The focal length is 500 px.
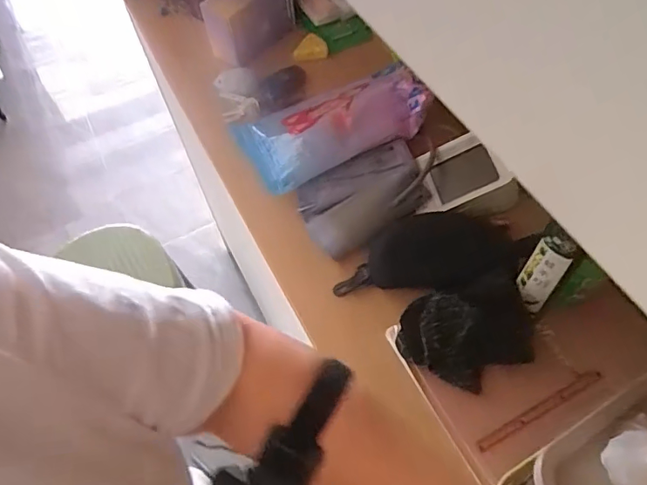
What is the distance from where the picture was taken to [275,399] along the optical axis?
0.31 metres

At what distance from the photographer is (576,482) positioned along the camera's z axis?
29.5 centimetres

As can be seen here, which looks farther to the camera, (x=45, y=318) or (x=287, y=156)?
(x=287, y=156)

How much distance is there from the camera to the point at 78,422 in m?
0.23

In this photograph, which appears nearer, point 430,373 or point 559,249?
point 559,249

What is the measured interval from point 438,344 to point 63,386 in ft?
1.15

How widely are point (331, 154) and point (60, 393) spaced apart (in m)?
0.46

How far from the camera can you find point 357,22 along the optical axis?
77.0 centimetres

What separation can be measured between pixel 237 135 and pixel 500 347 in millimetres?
452

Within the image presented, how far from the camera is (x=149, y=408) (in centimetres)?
26.4

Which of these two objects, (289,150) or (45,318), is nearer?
(45,318)

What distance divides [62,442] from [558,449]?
272 millimetres

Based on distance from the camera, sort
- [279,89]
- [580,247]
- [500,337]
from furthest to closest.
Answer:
[279,89]
[500,337]
[580,247]

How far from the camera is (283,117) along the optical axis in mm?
704

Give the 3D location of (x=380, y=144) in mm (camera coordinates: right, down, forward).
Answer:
(74, -125, 634)

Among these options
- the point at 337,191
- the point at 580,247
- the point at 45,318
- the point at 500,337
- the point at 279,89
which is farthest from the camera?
the point at 279,89

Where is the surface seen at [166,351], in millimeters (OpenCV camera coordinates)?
(-82, 57, 268)

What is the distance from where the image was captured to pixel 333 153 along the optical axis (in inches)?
24.79

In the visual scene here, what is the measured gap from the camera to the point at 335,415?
11.83 inches

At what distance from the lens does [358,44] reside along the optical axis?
2.606 ft

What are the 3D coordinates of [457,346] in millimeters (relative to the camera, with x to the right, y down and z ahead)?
(132, 102, 485)

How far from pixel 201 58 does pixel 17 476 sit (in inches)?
33.89

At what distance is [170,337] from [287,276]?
0.73 metres
